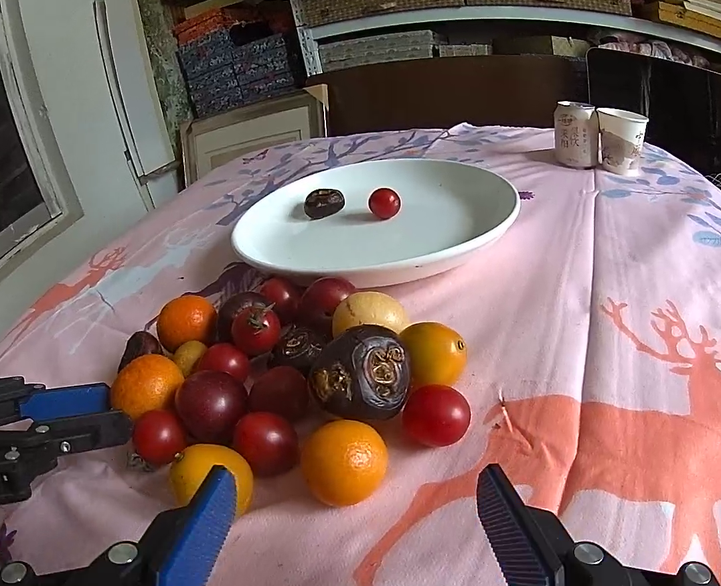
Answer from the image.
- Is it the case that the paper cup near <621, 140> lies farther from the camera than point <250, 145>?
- no
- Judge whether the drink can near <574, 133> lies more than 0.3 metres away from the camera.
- yes
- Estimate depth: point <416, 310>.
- 0.276 metres
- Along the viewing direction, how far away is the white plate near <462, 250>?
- 0.266 metres
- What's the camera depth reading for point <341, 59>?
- 1.314 metres
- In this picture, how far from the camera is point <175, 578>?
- 0.061 metres
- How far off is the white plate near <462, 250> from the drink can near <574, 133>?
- 0.362 metres
